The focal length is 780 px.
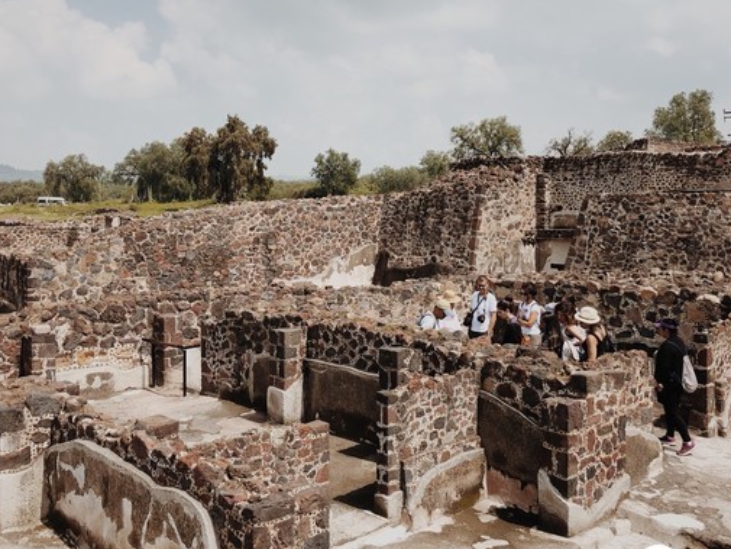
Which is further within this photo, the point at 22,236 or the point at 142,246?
the point at 22,236

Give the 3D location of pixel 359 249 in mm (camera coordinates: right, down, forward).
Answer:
(-159, -701, 21913)

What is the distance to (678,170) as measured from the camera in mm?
23954

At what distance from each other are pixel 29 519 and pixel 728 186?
69.9ft

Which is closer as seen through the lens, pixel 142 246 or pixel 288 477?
pixel 288 477

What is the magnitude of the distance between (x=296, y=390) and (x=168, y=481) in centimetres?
466

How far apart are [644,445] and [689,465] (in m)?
0.81

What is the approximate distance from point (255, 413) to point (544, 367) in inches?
187

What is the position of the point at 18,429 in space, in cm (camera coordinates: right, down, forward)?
(-332, 148, 761)

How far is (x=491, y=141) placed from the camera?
59.4 meters

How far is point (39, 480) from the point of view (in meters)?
7.70

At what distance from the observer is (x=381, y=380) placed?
8.58 meters

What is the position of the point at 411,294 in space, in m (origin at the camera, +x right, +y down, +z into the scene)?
(0.87, 0.38, 14.58)

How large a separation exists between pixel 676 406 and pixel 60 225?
22360 millimetres

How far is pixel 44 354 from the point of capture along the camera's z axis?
1112 centimetres

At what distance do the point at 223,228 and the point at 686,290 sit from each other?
11.7 metres

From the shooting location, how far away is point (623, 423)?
7.74 metres

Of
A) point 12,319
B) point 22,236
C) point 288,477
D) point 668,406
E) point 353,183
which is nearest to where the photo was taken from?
point 288,477

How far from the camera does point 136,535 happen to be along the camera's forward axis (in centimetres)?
623

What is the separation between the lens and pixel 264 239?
66.4 feet

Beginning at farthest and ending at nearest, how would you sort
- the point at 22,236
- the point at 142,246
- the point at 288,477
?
the point at 22,236 → the point at 142,246 → the point at 288,477

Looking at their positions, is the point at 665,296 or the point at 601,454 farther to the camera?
the point at 665,296

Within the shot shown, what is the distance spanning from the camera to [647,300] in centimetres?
1202
